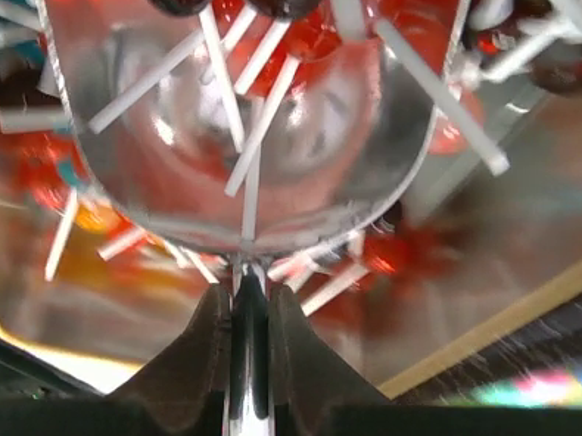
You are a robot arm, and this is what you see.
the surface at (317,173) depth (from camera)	12.1 cm
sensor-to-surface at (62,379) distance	38.1 cm
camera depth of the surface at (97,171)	10.6 cm
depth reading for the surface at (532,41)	10.1 cm
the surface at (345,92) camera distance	11.1 cm
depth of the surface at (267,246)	12.1 cm
